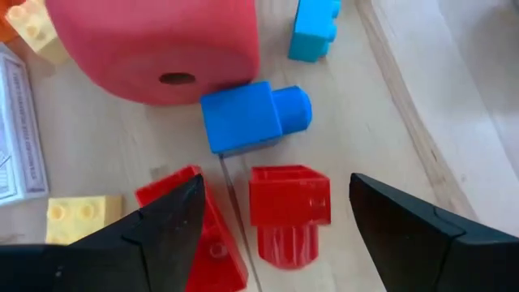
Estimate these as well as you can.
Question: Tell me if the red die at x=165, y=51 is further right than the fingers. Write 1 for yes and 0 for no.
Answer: 0

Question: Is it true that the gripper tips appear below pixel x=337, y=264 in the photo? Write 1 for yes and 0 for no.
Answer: 0.

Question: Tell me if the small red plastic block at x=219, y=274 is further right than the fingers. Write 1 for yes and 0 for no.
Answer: 0

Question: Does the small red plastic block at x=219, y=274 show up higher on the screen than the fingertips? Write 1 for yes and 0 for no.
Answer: 0.

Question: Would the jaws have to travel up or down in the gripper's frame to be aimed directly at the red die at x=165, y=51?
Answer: Up.

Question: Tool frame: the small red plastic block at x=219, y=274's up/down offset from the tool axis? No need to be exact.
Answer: Down: 5 centimeters.

